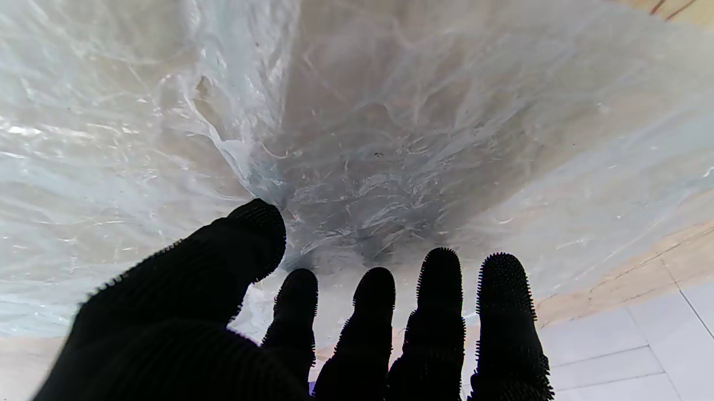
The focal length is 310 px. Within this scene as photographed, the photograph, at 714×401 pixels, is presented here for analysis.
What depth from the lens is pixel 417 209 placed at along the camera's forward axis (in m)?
0.13

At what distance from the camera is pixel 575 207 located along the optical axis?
0.15 metres

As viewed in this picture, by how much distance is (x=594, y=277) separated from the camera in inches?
9.73

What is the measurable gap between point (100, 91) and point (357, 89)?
0.212 ft

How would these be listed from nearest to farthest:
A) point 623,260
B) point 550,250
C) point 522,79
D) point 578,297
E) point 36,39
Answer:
point 36,39, point 522,79, point 550,250, point 623,260, point 578,297

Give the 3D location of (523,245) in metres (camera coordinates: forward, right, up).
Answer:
(0.176, 0.093, -0.026)

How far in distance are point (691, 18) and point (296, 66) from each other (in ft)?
0.32

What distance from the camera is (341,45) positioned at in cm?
7.4

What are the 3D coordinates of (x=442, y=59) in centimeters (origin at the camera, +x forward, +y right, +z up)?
(8.1, 2.1, 3.5)

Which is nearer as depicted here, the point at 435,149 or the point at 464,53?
the point at 464,53

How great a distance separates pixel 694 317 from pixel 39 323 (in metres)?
0.56

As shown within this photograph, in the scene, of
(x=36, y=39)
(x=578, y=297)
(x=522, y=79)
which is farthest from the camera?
(x=578, y=297)

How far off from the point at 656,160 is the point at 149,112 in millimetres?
180

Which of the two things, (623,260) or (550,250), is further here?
(623,260)

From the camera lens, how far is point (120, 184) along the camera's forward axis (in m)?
0.10

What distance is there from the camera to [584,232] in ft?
0.57

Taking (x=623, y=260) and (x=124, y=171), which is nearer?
(x=124, y=171)

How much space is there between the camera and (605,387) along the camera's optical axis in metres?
0.34

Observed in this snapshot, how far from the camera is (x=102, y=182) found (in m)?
0.10

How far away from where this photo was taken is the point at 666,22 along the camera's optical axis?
79 mm

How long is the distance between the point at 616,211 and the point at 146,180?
20.8cm

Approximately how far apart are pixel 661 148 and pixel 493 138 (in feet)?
0.23

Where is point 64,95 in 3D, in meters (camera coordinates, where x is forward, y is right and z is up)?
(0.076, -0.073, 0.026)
